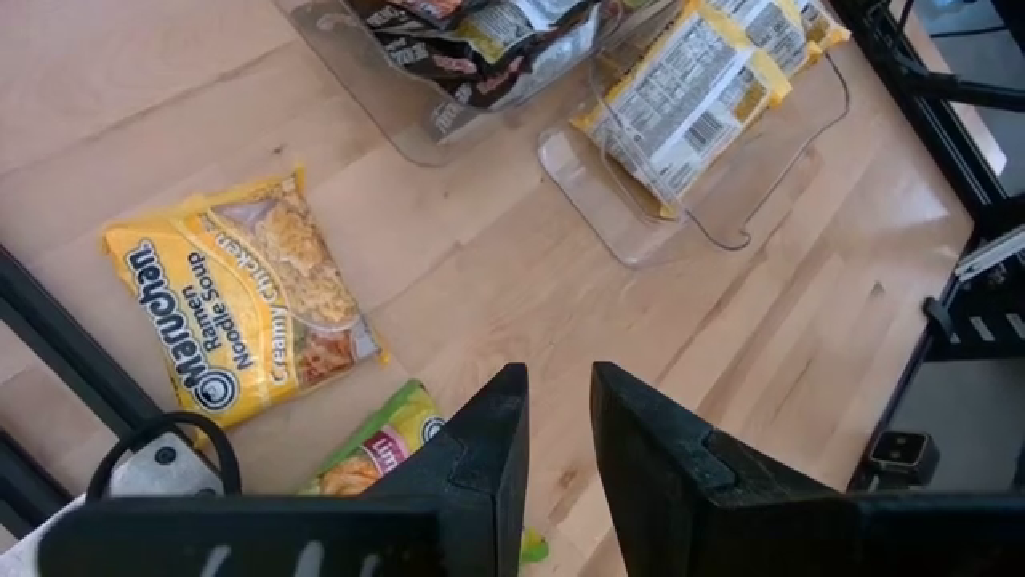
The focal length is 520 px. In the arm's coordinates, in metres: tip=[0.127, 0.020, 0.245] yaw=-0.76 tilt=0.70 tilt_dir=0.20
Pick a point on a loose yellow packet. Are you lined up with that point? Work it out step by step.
Loose yellow packet: pixel (242, 300)
Going straight down, the gripper lands at: (362, 397)
Gap right in the image ≈ -0.073 m
Gap up in the image ≈ 0.052 m
Image right, in the arm's axes = (cos(yaw), sin(yaw)) = (cos(-0.76), sin(-0.76)) = (0.725, -0.689)
Image up, in the arm's axes = (-sin(yaw), cos(yaw)) = (0.689, 0.725)
Move = gap right × image right + gap up × image up = -0.073 × (0.725, -0.689) + 0.052 × (0.689, 0.725) = (-0.017, 0.088) m
New position = tip + move = (0.127, 0.020) + (-0.017, 0.088) = (0.110, 0.108) m
Distance to move = √((-0.017)² + 0.088²) = 0.090 m
Lined up (within 0.02 m)? 0.090 ≥ 0.02, so no
